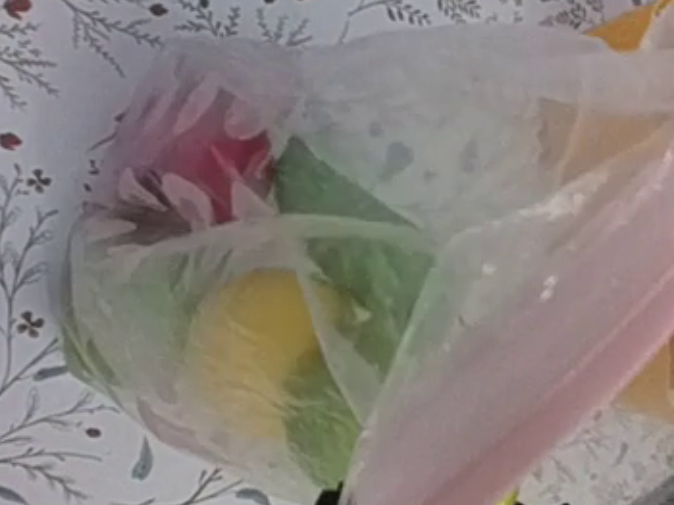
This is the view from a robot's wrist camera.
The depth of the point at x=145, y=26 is 340 millimeters.
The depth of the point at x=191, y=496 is 365 millimeters.
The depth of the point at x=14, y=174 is 314 millimeters.
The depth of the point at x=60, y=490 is 330 millimeters.
